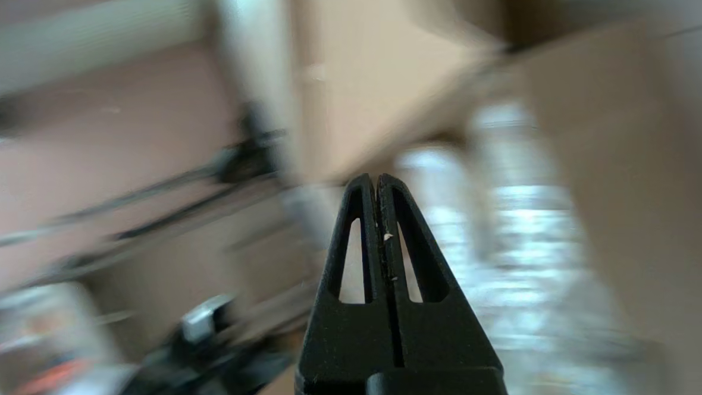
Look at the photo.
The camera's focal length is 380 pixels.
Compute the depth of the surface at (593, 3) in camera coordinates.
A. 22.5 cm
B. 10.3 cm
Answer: A.
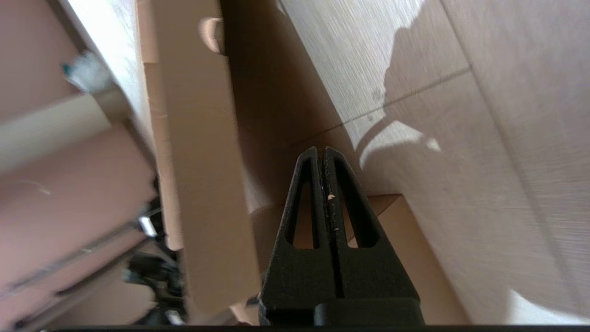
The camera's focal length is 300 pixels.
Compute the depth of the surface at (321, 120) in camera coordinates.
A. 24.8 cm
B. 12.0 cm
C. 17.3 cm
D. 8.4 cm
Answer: A.
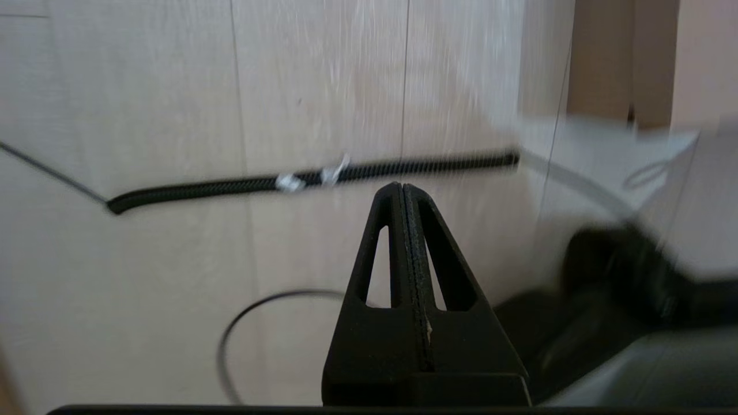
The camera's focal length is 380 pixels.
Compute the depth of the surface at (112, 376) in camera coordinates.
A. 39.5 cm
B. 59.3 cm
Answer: B.
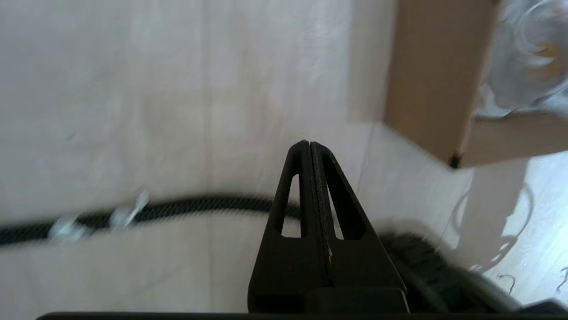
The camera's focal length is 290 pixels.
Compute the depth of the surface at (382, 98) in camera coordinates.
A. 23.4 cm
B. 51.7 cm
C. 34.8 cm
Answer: C.
